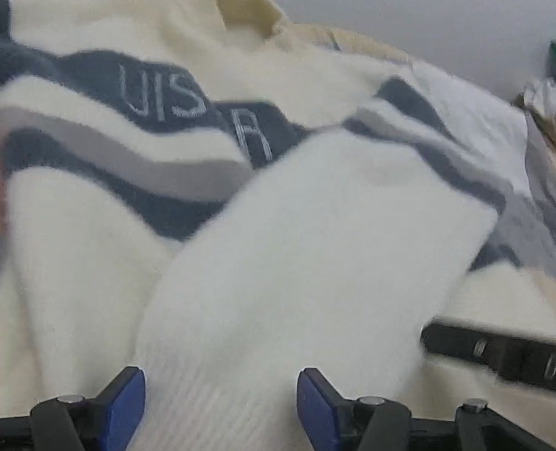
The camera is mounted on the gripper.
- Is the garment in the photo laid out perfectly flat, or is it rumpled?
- Rumpled, with soft folds
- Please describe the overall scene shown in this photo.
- A cream-coloured garment with dark blue and grey bands lies in loose folds and fills most of the view. Pale letters are visible on one of its dark bands. Black gripper parts with blue tips appear along the lower edge, and a plain grey area is visible at the top.
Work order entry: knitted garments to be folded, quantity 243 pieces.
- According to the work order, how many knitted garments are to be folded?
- 243 pieces
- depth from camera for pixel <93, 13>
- 16 inches
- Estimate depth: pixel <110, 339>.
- 6 inches
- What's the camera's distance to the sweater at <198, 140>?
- 11 inches
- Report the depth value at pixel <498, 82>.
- 48 inches
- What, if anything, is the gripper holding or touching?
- The gripper's fingers are at the cream-coloured fabric, but it is not clear whether they are gripping it.
